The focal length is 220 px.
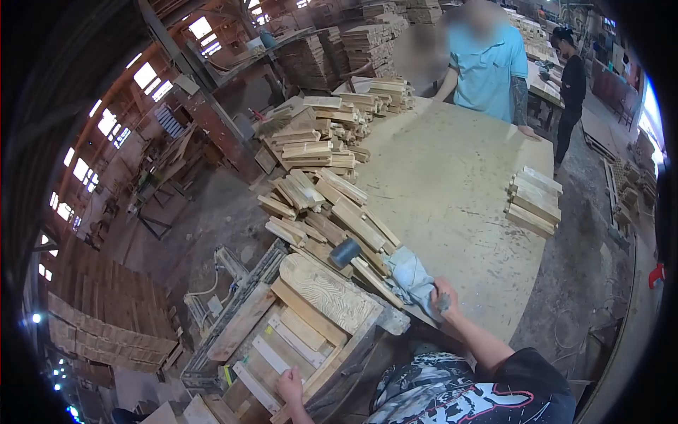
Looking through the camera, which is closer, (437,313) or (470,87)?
(437,313)

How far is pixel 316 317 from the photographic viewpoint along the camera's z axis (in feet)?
2.320

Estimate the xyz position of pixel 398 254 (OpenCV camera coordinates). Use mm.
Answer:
(188, 133, 679)

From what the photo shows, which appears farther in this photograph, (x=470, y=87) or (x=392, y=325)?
(x=470, y=87)

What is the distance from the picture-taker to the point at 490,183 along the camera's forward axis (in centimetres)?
73.8

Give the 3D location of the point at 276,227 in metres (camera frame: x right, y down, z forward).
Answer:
(-0.262, 0.058, 0.873)

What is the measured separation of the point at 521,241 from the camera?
57.8cm

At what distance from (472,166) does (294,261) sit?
2.746 feet

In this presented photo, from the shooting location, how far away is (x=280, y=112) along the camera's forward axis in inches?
76.55

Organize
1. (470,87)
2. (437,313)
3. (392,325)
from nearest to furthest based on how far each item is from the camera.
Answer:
(437,313) < (392,325) < (470,87)

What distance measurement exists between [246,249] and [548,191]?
2.343m

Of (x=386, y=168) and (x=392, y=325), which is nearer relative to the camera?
(x=392, y=325)

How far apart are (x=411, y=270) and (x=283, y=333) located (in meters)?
0.552

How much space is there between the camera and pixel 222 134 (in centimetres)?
188.4

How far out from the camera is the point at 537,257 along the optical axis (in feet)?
1.725

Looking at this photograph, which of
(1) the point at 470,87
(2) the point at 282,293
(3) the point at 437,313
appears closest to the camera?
(3) the point at 437,313

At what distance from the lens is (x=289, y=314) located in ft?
2.507

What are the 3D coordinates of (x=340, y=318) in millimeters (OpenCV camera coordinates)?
(0, 336, 640)

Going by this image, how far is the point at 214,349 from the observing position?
2.316 feet

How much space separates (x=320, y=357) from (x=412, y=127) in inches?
44.47

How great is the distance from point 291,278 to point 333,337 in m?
0.260

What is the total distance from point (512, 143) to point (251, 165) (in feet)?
7.866

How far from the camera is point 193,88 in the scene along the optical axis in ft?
4.307
